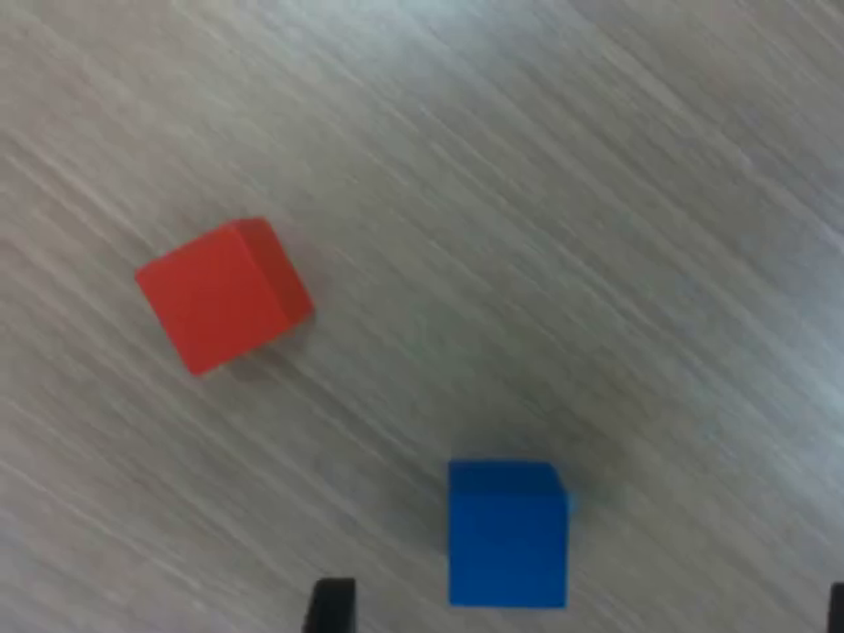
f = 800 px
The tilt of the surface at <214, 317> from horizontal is 2°.
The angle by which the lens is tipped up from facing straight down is 8°.
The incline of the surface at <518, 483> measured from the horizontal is 88°.
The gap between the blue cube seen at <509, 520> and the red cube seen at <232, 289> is 49 millimetres.
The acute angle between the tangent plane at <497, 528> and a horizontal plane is 3°.
